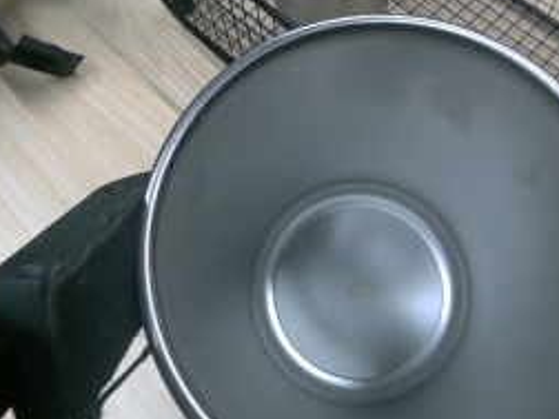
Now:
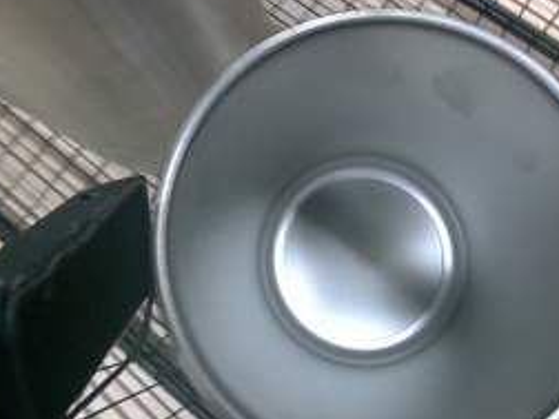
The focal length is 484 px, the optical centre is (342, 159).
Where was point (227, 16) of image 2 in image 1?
out of view
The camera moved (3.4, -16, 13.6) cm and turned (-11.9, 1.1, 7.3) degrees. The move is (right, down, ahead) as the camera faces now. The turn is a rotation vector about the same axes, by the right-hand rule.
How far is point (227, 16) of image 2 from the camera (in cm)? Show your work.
Same point in image 1: out of view, so can't triangulate
Estimated depth ≈ 12.8 cm
